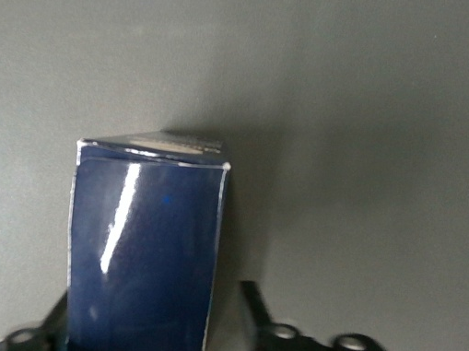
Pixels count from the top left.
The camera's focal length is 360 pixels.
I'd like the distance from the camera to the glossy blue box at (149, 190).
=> About 87 mm.
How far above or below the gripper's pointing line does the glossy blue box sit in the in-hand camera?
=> 61 mm up relative to the gripper axis.
